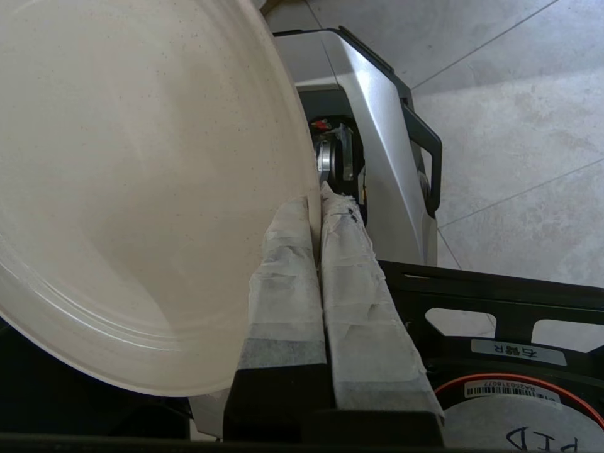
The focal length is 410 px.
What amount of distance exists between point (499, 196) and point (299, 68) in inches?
22.07

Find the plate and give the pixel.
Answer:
[84,189]

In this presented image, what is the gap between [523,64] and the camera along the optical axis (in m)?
0.831

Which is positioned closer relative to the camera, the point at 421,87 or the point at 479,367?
the point at 479,367

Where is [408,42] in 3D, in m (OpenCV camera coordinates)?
(0.228, -0.395, 0.877)

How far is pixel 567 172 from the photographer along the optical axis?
890mm

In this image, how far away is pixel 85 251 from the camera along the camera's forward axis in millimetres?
192

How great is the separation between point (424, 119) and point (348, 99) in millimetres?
287

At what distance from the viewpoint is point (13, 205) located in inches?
7.27

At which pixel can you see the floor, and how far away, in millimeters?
[556, 126], 859 millimeters

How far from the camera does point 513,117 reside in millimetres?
877

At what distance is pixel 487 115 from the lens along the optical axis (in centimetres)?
89.1

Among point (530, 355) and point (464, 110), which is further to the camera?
point (464, 110)

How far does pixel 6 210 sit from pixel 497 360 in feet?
0.783

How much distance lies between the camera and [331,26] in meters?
0.909

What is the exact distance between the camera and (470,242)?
1028 millimetres

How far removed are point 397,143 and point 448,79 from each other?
10.35 inches

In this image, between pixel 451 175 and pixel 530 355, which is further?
pixel 451 175

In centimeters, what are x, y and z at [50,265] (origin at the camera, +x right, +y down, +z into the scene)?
(-12.5, 2.0, 19.4)
